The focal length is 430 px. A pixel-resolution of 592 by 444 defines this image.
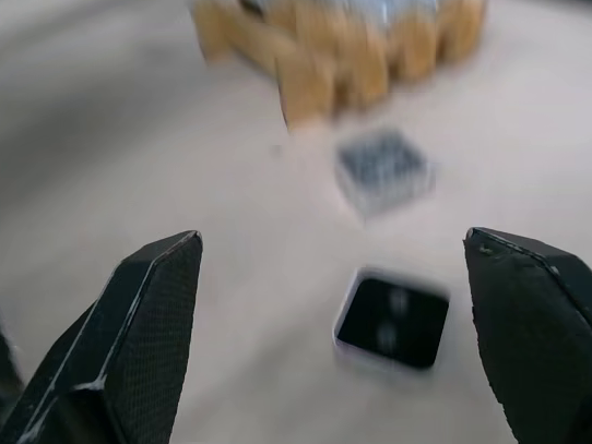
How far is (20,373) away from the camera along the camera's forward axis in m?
0.201

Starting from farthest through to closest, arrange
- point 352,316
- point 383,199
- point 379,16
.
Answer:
point 379,16
point 383,199
point 352,316

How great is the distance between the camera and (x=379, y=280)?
7.32 inches

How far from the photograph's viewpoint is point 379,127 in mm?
286

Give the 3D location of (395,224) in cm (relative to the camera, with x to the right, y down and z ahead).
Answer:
(5.3, 0.1, 23.0)

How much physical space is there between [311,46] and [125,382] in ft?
0.945

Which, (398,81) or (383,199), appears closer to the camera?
(383,199)

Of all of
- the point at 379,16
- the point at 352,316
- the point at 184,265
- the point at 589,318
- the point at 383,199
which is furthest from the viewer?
the point at 379,16

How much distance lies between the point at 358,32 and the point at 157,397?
284 millimetres

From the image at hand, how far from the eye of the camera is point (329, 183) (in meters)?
0.257

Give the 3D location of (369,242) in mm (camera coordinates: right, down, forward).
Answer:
(38, 10, 224)

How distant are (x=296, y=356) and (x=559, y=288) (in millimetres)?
134

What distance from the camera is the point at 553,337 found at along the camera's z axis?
0.222 feet

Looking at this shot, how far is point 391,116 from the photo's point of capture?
0.293m

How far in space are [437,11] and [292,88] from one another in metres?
0.124

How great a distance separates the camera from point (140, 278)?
0.231 ft

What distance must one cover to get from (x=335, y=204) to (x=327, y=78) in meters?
0.085

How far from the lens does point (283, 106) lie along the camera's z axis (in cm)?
28.8

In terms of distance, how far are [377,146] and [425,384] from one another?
0.419 feet

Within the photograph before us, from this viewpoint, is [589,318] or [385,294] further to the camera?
[385,294]

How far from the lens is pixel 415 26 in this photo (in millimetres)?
292

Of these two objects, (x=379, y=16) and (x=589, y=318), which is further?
(x=379, y=16)

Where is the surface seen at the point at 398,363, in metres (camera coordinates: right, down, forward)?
(0.038, 0.053, 0.161)
